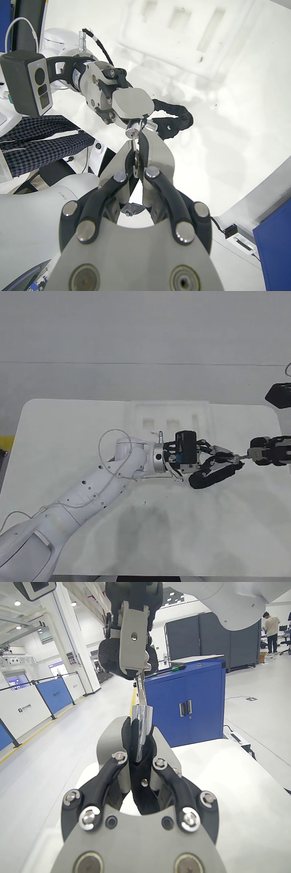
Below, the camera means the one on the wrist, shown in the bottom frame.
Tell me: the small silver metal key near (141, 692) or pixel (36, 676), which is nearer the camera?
small silver metal key near (141, 692)
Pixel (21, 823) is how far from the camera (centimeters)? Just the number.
100.3
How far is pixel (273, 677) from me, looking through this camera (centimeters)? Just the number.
275.6
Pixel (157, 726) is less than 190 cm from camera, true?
yes
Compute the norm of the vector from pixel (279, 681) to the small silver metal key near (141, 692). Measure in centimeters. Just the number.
370.8
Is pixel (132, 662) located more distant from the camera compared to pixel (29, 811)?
no
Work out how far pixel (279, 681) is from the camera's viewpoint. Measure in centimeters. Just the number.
253.6
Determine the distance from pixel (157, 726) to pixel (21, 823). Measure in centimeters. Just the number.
146.2
